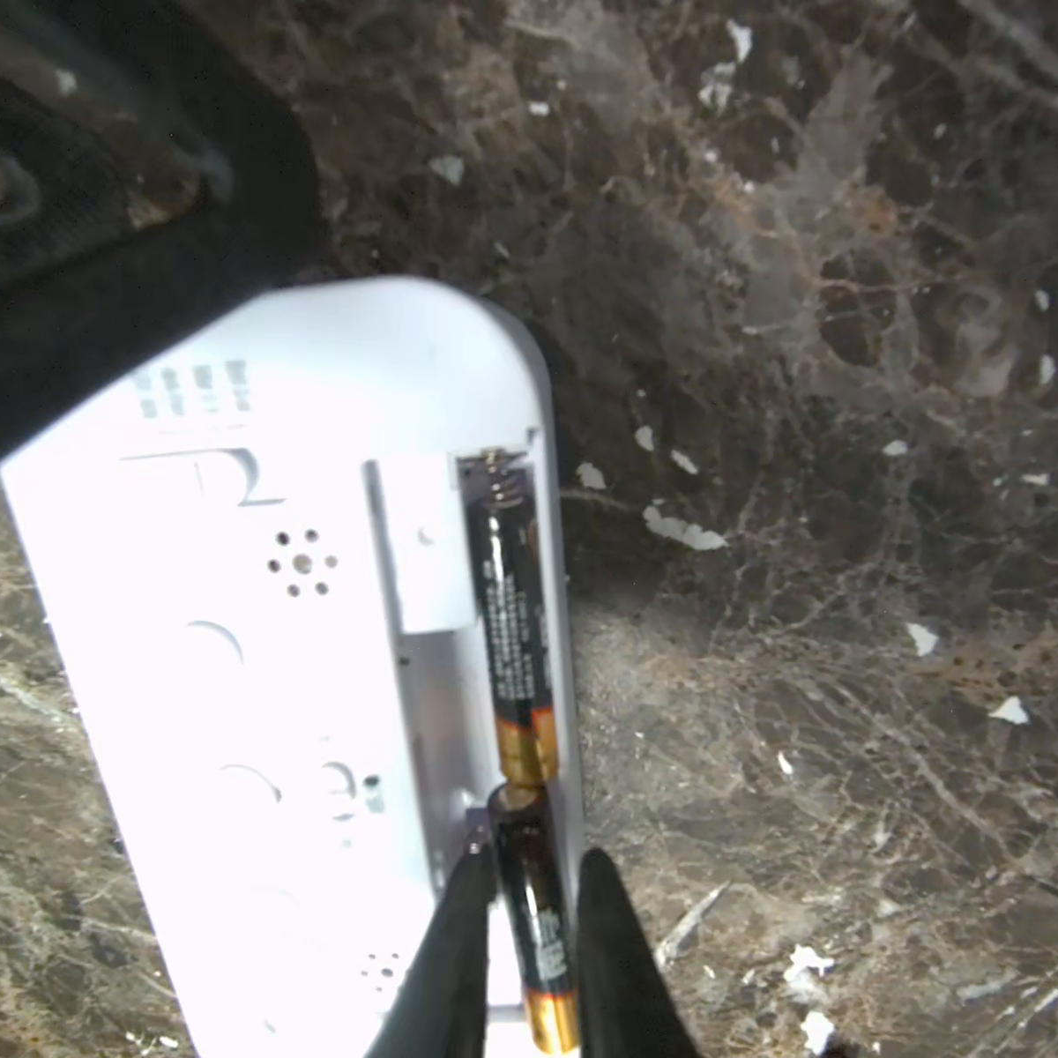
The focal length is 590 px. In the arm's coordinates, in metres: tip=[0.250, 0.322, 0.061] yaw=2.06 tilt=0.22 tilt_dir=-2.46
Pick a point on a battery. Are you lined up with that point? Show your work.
Battery: pixel (517, 604)
Spot straight below the gripper: (528, 882)
Offset right in the picture ≈ -0.002 m
Offset up in the picture ≈ 0.043 m
Picture right, in the arm's axes = (cos(yaw), sin(yaw)) = (cos(2.06), sin(2.06)) = (-0.470, 0.883)
Picture up, in the arm's axes = (-sin(yaw), cos(yaw)) = (-0.883, -0.470)
Move = offset right · picture right + offset up · picture up = -0.002 · (-0.470, 0.883) + 0.043 · (-0.883, -0.470) = (-0.037, -0.022) m
Goal = tip + move = (0.250, 0.322) + (-0.037, -0.022) = (0.213, 0.300) m
Length of the move = √((-0.037)² + (-0.022)²) = 0.043 m
Lined up (within 0.02 m)? 0.043 ≥ 0.02, so no
